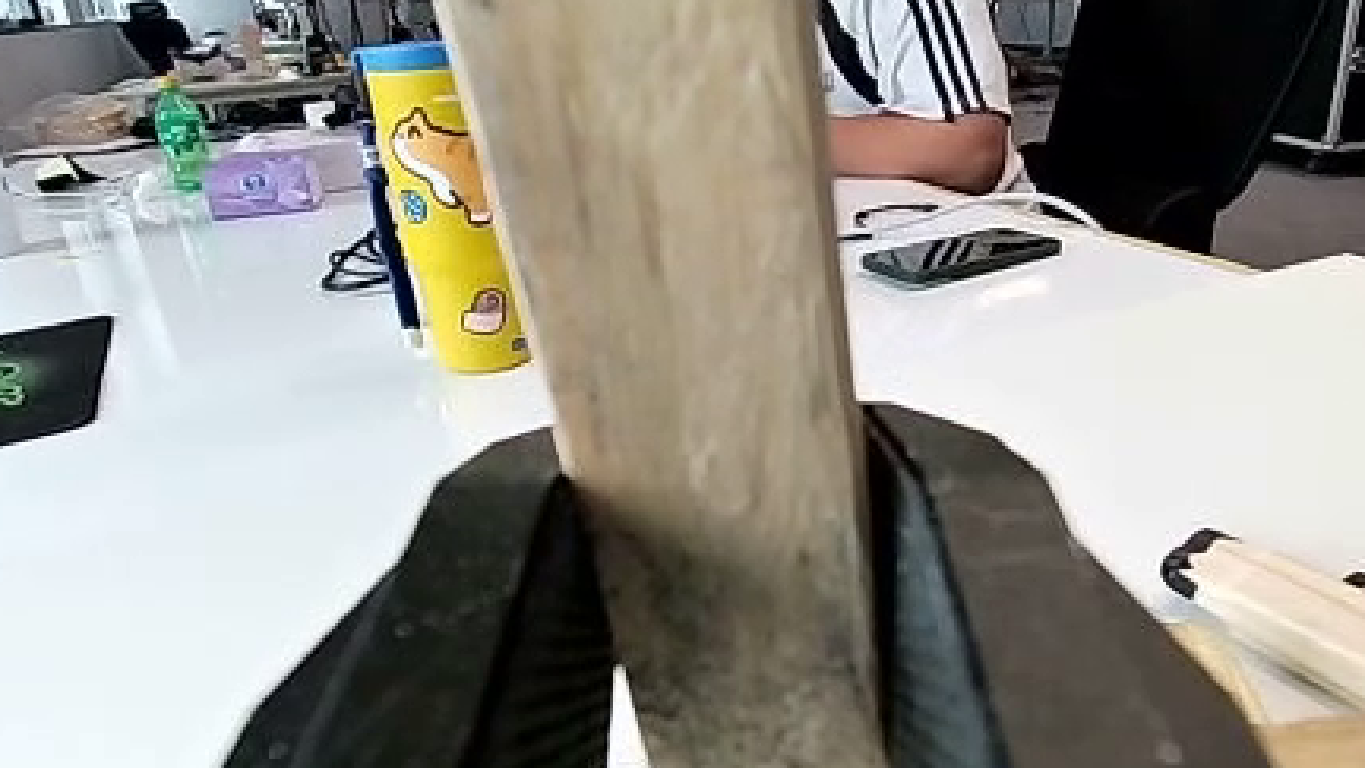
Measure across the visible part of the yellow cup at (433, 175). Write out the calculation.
Physical size ~ 15.9 cm
Edge pixels: (401, 46), (483, 371)
Size in the image = sqrt((483 - 401)**2 + (371 - 46)**2) = 335 px
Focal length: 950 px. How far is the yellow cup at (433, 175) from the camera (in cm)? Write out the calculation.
Distance from the camera = focal length * physical size / size in the image = 950 * 15.9 / 335 = 45.1 cm
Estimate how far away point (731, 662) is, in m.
0.08
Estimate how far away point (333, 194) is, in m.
0.86
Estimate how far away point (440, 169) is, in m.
0.46
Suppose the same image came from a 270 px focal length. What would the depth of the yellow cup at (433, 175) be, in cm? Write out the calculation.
Distance from the camera = focal length * physical size / size in the image = 270 * 15.9 / 335 = 12.8 cm
